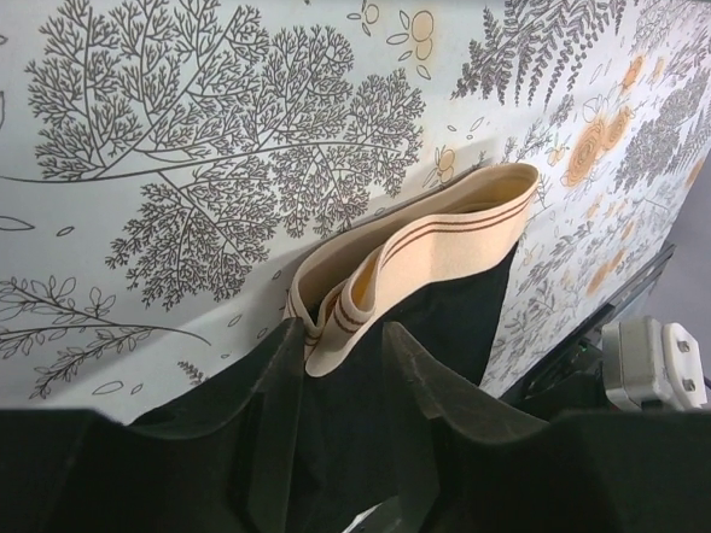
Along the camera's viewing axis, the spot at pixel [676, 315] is 72.9 centimeters out.
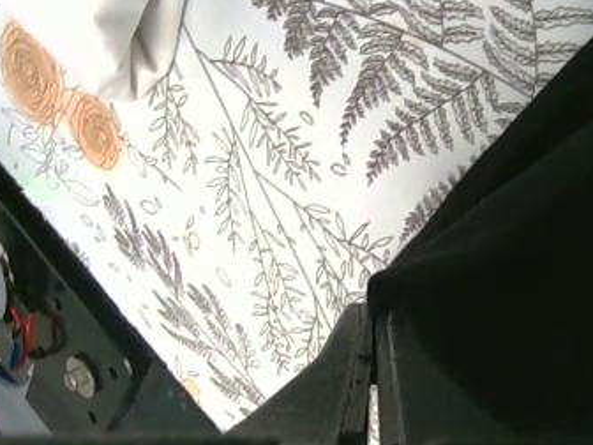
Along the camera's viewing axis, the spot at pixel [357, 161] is 18.7 centimeters out.
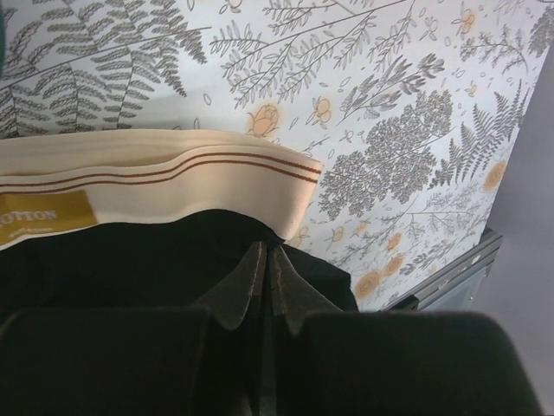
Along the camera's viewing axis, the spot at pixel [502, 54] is 30.3 centimeters out.
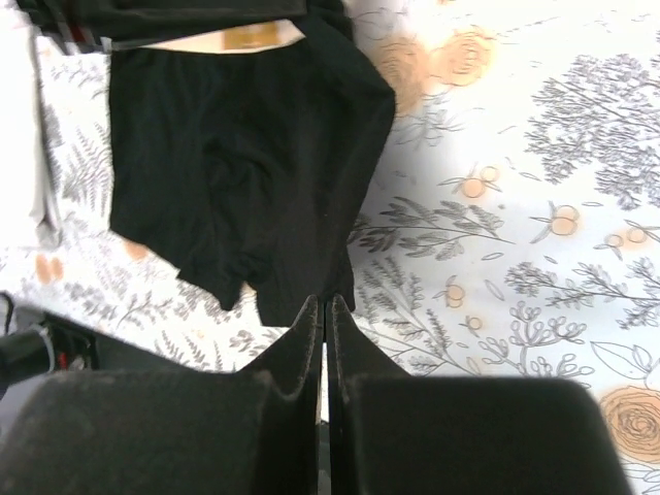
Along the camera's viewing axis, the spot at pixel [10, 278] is 57.1 centimeters out.
